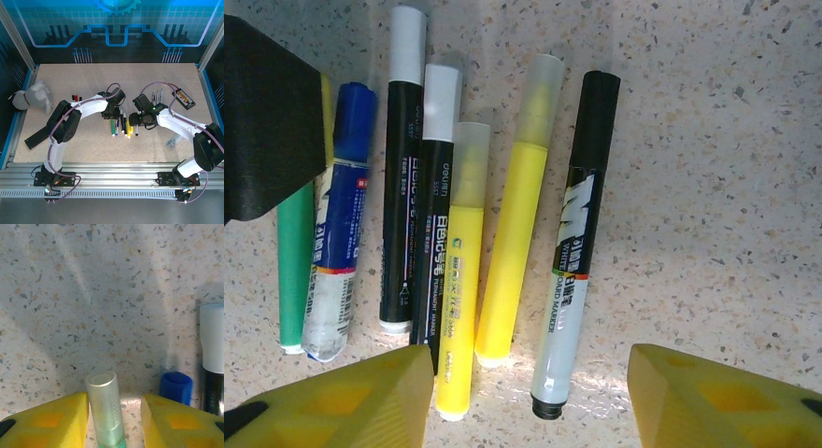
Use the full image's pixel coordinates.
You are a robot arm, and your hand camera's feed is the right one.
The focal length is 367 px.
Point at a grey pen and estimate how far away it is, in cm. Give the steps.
Position in the image: (566, 290)
Endpoints: (546, 419), (603, 73)
Apparent span = √((603 - 546)² + (419 - 73)²) = 351 px
Actual span ≈ 14.5 cm
Depth = focal length · actual span / apparent span = 367 · 14.5 / 351 = 15.2 cm
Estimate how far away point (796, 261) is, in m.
0.146
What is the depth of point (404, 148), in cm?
15.8
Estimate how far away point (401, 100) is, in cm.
15.6
